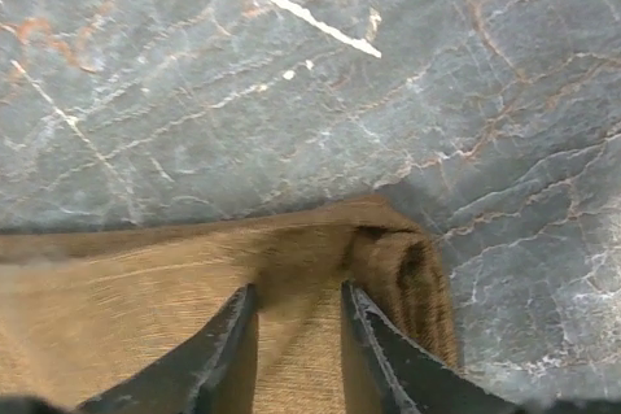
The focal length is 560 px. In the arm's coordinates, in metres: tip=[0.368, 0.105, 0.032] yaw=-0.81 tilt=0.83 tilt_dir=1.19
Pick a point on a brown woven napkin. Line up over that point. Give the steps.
Brown woven napkin: at (42, 314)
Where the gripper would land: (323, 284)
Error right in the image: about -0.118 m
Error up in the image: about -0.023 m
Image right, in the arm's axes = (cos(yaw), sin(yaw)) = (cos(-0.81), sin(-0.81)) = (0.689, -0.724)
Image up, in the arm's axes = (-sin(yaw), cos(yaw)) = (0.724, 0.689)
Move = error right * image right + error up * image up = -0.118 * (0.689, -0.724) + (-0.023) * (0.724, 0.689) = (-0.098, 0.070) m
New position = tip + move = (0.368, 0.105) + (-0.098, 0.070) = (0.270, 0.175) m
Distance to move = sqrt((-0.098)^2 + 0.070^2) = 0.120 m
Already lined up (within 0.02 m)? 0.120 >= 0.02, so no
